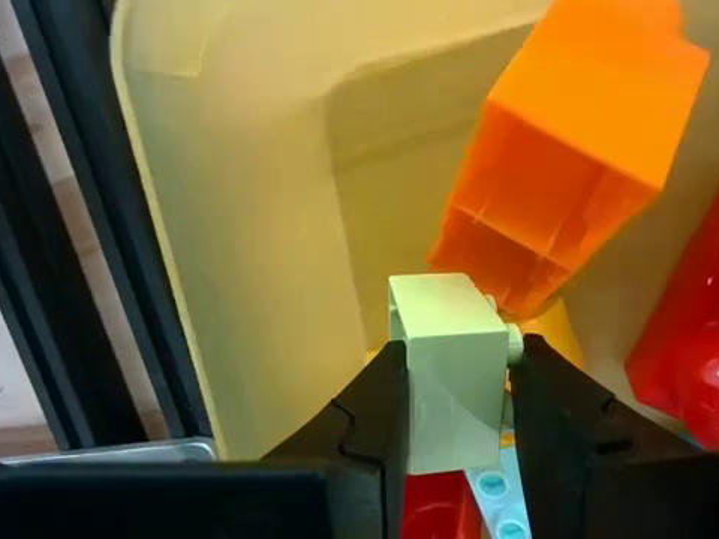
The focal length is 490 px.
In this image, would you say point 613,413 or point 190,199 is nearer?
point 613,413

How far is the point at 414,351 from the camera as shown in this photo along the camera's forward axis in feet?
0.285

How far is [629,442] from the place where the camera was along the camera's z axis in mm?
58

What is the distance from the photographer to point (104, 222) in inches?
6.99

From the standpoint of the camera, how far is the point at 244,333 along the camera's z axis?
0.178m

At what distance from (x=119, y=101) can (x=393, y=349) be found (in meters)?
0.132

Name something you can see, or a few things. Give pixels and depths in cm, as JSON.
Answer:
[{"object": "pale yellow-green block", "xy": [447, 361], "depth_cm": 8.7}, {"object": "orange block", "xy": [575, 142], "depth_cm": 8.0}, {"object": "yellow tray", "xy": [253, 195], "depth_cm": 16.4}]

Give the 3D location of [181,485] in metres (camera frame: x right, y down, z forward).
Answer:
(-0.013, 0.016, 0.036)

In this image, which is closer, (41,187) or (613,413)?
(613,413)

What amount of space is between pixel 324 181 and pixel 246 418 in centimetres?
9.4

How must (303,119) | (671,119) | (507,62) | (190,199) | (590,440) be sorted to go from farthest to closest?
(190,199), (303,119), (507,62), (671,119), (590,440)

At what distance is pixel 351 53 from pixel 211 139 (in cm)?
5.5

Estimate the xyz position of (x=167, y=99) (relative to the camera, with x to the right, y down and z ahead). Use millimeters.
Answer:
(-62, -55, 165)

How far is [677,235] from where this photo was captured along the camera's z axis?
0.395ft

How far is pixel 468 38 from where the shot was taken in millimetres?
129

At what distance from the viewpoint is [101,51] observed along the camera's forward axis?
16.4cm

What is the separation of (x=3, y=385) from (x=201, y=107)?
0.166 meters

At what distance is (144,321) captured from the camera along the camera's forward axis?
0.184m
